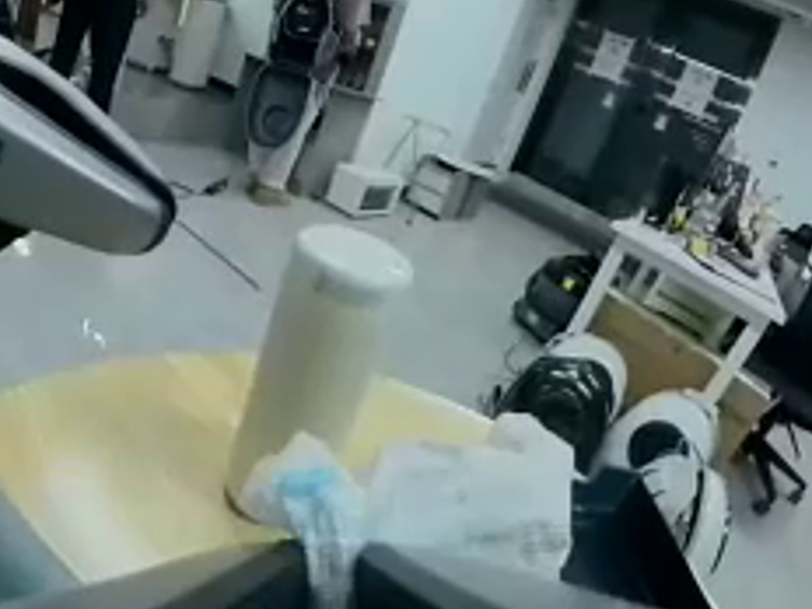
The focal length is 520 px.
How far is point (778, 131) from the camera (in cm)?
359.4
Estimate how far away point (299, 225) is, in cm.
282.8
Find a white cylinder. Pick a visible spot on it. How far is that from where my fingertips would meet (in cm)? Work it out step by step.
Where the fingertips would meet: pixel (305, 536), depth ≈ 10.7 cm
White cylinder: pixel (323, 351), depth ≈ 24.6 cm
Ahead = object depth - fingertip depth = 24.6 - 10.7 = 13.9 cm
Right of the fingertips ≈ 0.0 cm
Down from the fingertips ≈ -2.3 cm
Straight-line distance = √(ahead² + right² + down²) = √(13.9² + 0.0² + (-2.3)²) = 14.1 cm
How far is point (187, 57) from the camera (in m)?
3.979
